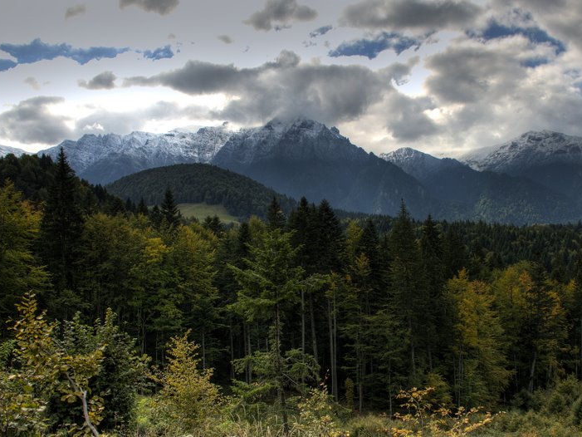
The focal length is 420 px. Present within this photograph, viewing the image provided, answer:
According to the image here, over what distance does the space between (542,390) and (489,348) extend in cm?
1215

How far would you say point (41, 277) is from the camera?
1248 inches

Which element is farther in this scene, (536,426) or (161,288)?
(161,288)

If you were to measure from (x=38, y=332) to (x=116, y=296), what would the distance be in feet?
111

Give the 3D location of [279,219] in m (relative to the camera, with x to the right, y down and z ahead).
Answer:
(-0.97, 0.14, 38.67)

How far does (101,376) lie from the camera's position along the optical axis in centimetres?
1167

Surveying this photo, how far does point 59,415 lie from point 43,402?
17.1 ft

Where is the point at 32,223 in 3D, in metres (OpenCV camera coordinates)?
(-19.07, 0.36, 32.38)

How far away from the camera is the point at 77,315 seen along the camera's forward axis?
12385 millimetres

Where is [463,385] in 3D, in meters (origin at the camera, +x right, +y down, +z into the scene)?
(16.12, 15.50, 37.62)

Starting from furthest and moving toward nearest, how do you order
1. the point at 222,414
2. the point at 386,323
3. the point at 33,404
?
the point at 386,323 → the point at 222,414 → the point at 33,404

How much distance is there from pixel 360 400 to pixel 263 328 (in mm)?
10888

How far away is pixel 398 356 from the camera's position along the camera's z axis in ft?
117

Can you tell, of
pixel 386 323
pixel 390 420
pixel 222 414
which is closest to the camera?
pixel 222 414

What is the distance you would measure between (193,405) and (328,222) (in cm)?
2475

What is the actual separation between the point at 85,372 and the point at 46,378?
2.52 ft

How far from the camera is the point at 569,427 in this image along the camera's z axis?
29466mm

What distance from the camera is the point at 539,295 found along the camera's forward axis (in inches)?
1827

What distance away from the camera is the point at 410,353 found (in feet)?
121

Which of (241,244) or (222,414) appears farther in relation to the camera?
(241,244)

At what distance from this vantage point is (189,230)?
163ft

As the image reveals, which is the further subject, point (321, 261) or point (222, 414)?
point (321, 261)

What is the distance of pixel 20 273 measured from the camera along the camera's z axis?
30577 mm
